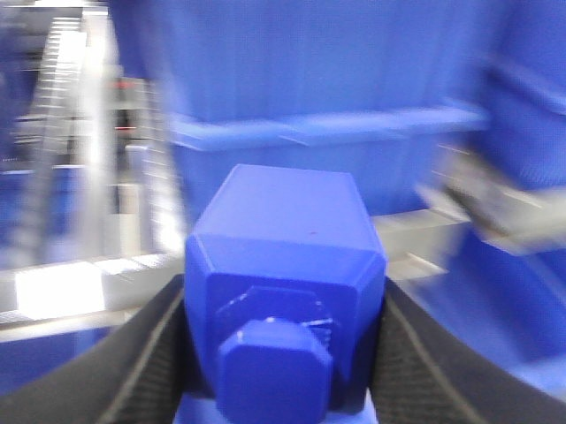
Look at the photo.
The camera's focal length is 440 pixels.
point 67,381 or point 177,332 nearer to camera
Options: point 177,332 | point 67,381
point 67,381
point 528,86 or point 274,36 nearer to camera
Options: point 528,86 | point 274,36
point 274,36
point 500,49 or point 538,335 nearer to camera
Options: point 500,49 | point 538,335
point 500,49
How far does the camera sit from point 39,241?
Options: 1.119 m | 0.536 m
0.536 m
